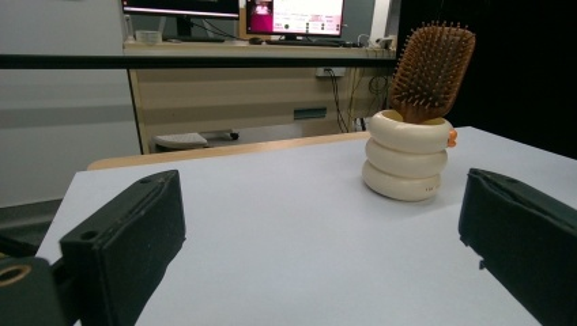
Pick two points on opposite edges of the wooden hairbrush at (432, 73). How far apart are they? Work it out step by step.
True span ≈ 8.3 cm
Endpoints: (399, 60), (459, 84)
Span in the image = sqrt((459 - 399)^2 + (84 - 60)^2) = 65 px
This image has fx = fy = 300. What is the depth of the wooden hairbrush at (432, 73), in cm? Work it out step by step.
Distance = focal length * true span / span in the image = 300 * 8.3 / 65 = 38.3 cm
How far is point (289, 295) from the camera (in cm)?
23.4
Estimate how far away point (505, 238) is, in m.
0.075
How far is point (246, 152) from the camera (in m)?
0.545
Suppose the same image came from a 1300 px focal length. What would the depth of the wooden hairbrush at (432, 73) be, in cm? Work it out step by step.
Distance = focal length * true span / span in the image = 1300 * 8.3 / 65 = 166.0 cm
